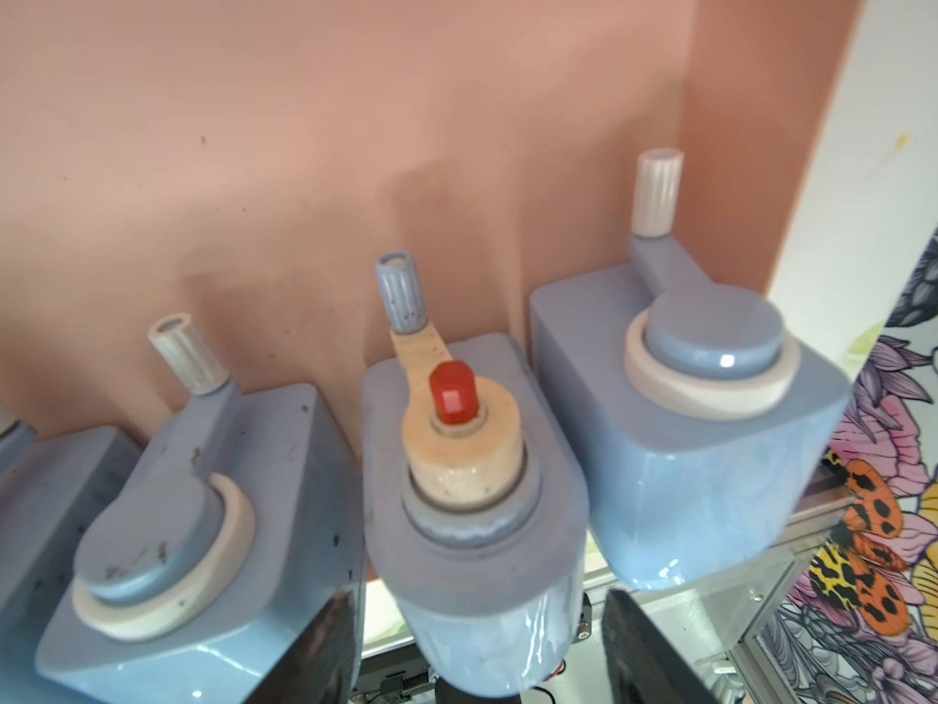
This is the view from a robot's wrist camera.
Prompt: vertical offset, wrist-cam image, gripper line to the red-knob sharpener located at (x=475, y=489)
Reply in plain English.
Response: 3.4 cm up relative to the gripper axis.

Prompt: How far from the camera would you say the red-knob sharpener located at (x=475, y=489) is? Reply in plain English.
Response: About 7.9 cm.

